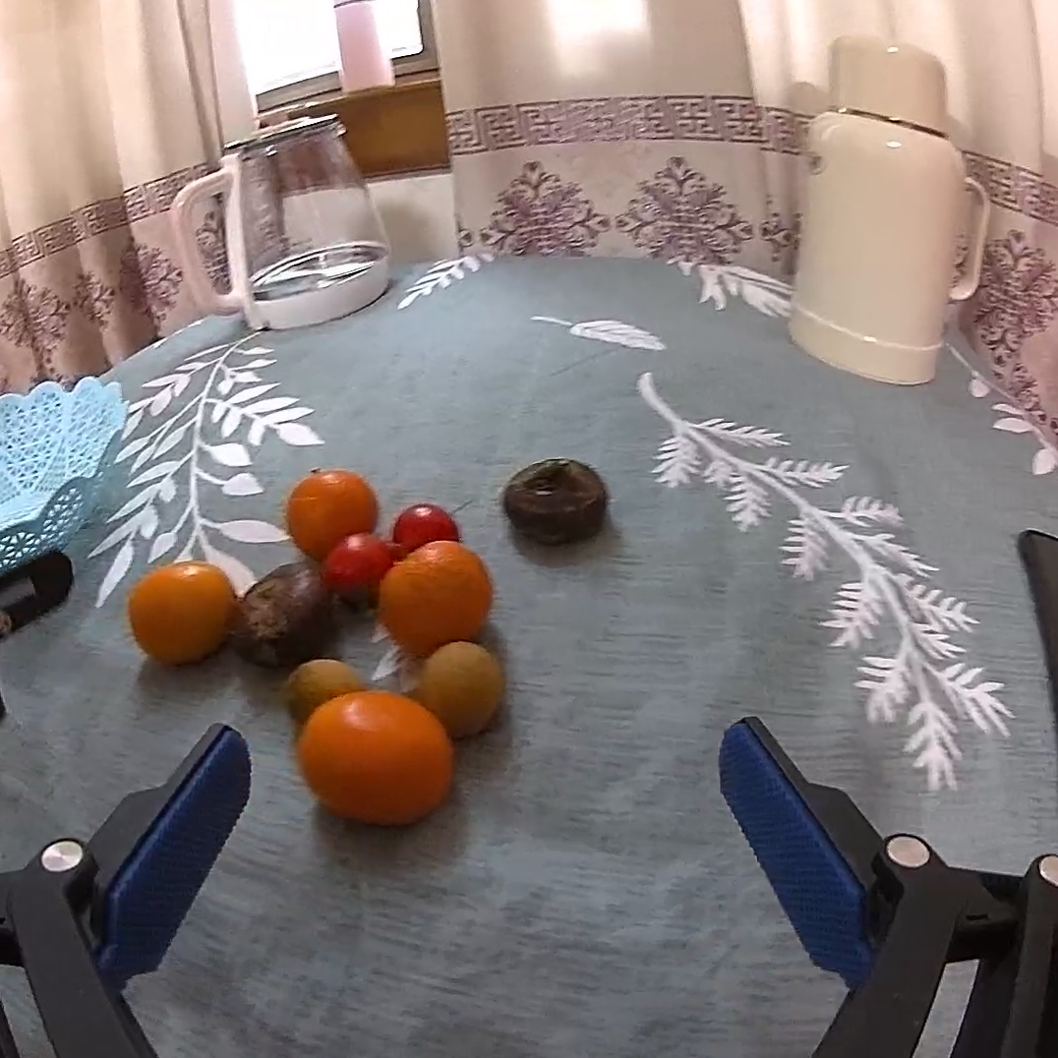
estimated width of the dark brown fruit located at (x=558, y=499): 1.6 inches
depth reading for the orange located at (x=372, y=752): 5.8 inches
